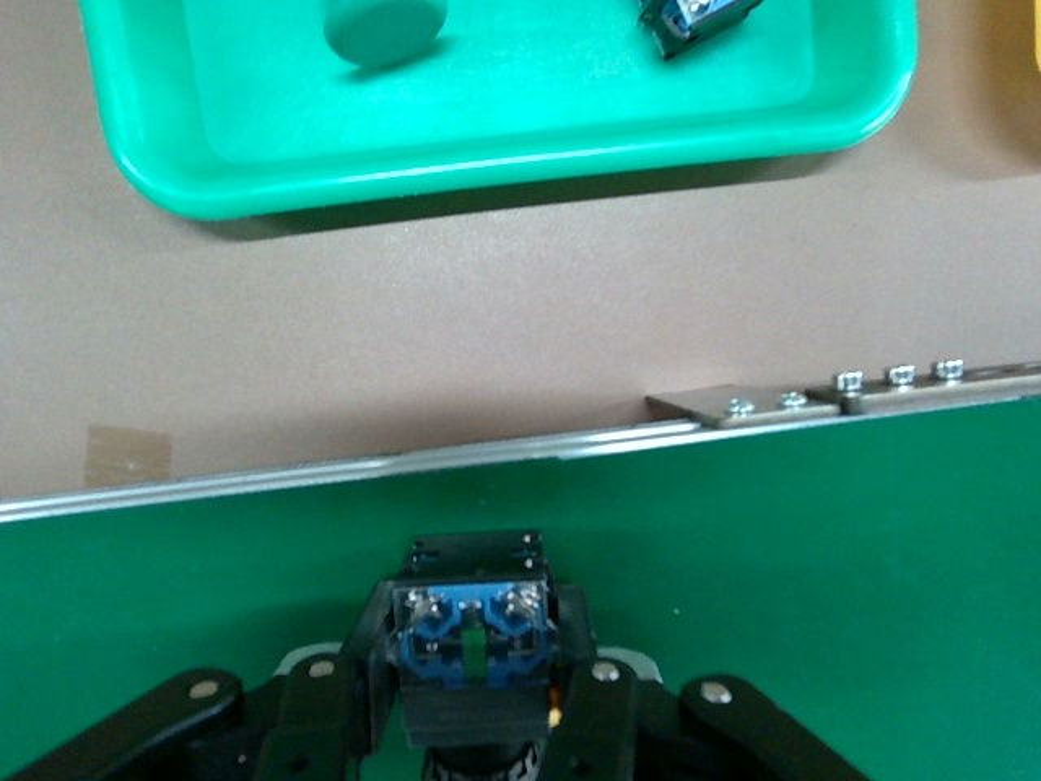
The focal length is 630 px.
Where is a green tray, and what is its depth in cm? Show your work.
Position in the image: (233, 114)
Endpoints: (100, 109), (897, 109)
Size in the image = 897 - 100 = 797 px
Real size ~ 24.7 cm
Depth = focal length * real size / size in the image = 630 * 24.7 / 797 = 19.5 cm
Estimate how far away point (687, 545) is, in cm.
16.3
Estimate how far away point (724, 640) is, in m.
0.166
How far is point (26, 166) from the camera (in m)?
0.211
